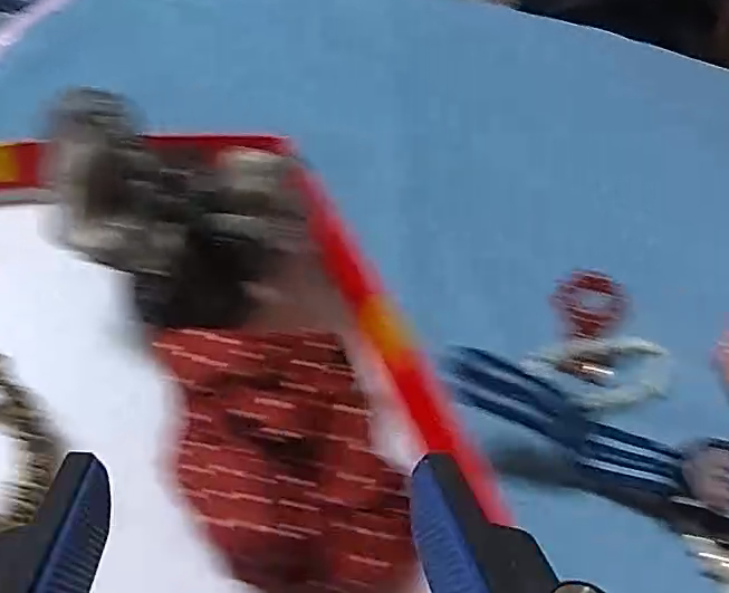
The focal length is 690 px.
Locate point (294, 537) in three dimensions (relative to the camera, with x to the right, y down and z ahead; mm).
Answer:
(-14, 53, 143)

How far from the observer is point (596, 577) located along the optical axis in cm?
19.6

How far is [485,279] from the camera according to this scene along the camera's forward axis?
30.4 centimetres

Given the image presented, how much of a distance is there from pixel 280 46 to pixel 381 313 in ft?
1.056

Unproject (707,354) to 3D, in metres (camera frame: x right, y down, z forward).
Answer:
(0.162, 0.027, 0.294)

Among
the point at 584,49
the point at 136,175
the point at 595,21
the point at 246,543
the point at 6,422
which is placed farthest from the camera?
the point at 595,21

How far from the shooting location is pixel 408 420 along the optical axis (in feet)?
0.694

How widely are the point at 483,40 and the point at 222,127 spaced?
30.1cm

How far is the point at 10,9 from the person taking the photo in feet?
4.753

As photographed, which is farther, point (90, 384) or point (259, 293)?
point (259, 293)

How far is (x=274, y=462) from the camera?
0.530ft

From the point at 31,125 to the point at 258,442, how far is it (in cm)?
26.9

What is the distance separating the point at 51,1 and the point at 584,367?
504 mm

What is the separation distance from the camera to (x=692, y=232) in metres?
0.379

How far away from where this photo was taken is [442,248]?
31.6 centimetres

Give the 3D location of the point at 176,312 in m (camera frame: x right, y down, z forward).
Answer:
(-0.059, 0.005, 0.211)

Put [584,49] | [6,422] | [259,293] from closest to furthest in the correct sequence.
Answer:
[6,422]
[259,293]
[584,49]

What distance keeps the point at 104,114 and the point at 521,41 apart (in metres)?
0.470

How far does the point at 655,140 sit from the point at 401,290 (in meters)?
0.300

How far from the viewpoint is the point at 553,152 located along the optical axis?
41.9 centimetres

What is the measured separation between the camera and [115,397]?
20.5 centimetres

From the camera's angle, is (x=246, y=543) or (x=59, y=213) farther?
(x=59, y=213)

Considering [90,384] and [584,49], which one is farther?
[584,49]
